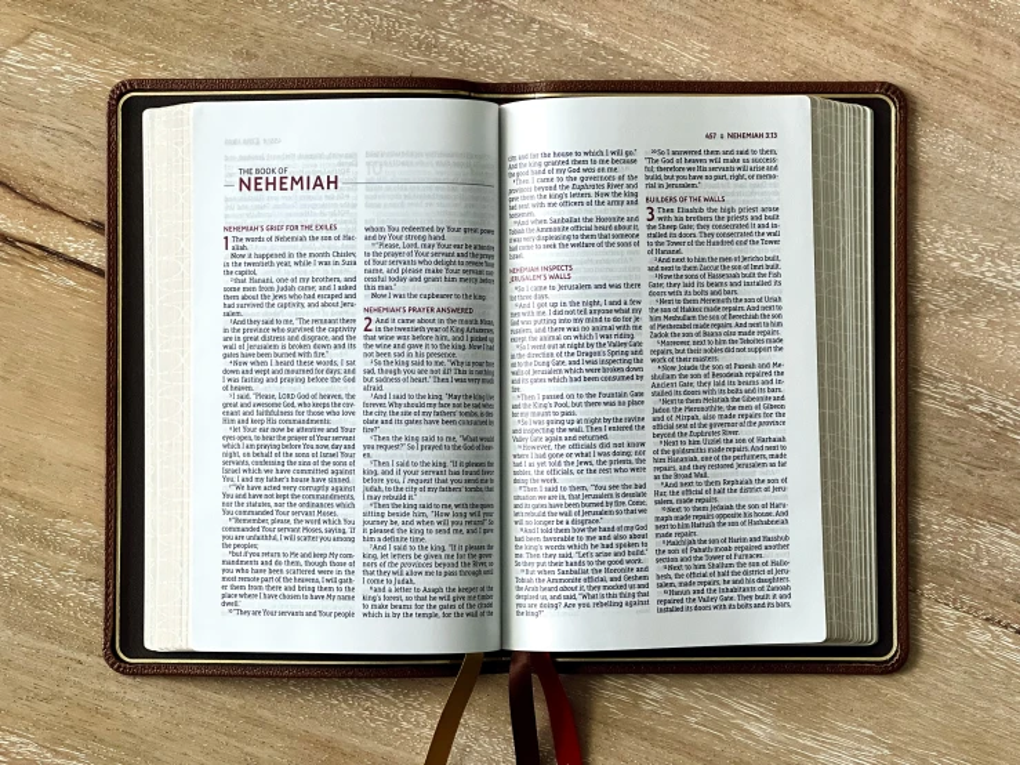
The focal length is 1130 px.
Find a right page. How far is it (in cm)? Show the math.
Pixel: (661, 374)
Opposite edges: (657, 97), (661, 644)
Span in pixels = √((661 − 657)² + (644 − 97)²) = 547 px
True span ≈ 20.3 cm
Distance = focal length × true span / span in pixels = 1130 × 20.3 / 547 = 41.9 cm
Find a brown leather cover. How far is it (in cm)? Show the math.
Pixel: (577, 663)
Opposite edges: (108, 365), (903, 398)
Span in pixels = √((903 − 108)² + (398 − 365)²) = 796 px
True span ≈ 30.3 cm
Distance = focal length × true span / span in pixels = 1130 × 30.3 / 796 = 43.0 cm
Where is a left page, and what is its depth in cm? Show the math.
Pixel: (344, 376)
Opposite edges: (344, 649), (348, 102)
Span in pixels = √((348 − 344)² + (649 − 102)²) = 547 px
True span ≈ 20.2 cm
Distance = focal length × true span / span in pixels = 1130 × 20.2 / 547 = 41.7 cm
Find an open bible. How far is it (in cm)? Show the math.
Pixel: (507, 372)
Opposite edges: (148, 377), (871, 372)
Span in pixels = √((871 − 148)² + (377 − 372)²) = 723 px
True span ≈ 26.9 cm
Distance = focal length × true span / span in pixels = 1130 × 26.9 / 723 = 42.0 cm
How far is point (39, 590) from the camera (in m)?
0.435
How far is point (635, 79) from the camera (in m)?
0.436
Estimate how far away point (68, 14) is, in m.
0.438
